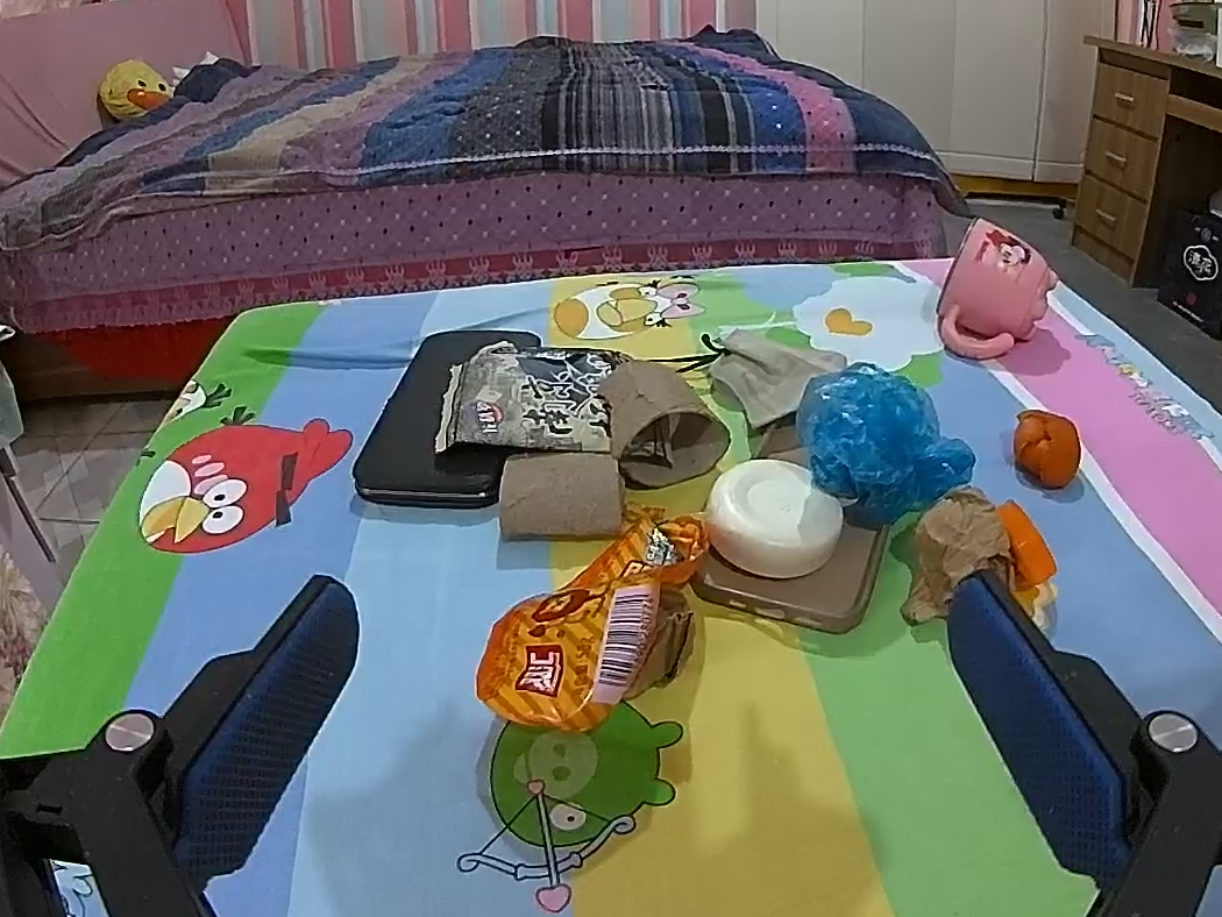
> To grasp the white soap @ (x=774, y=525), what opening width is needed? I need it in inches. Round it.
2 in
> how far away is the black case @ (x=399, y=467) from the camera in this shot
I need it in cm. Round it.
34 cm
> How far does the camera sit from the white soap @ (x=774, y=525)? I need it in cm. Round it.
29 cm
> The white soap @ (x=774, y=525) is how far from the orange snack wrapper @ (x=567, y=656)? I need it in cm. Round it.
11 cm
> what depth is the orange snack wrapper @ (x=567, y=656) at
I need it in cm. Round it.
21 cm
